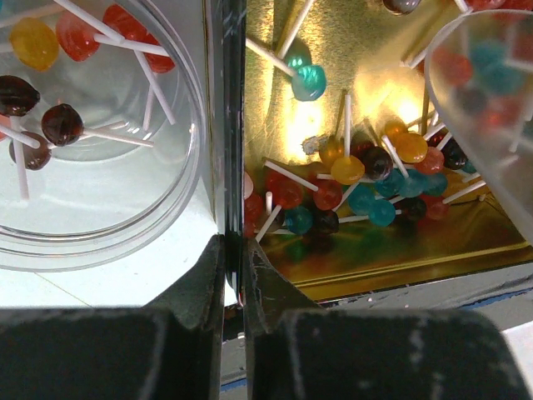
Question: How much more must the gripper move forward for its fingers to be level with the gold tray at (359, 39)?
Answer: 6.2 cm

Question: Is my end effector aligned on the gold tray inside 4 cm?
Answer: no

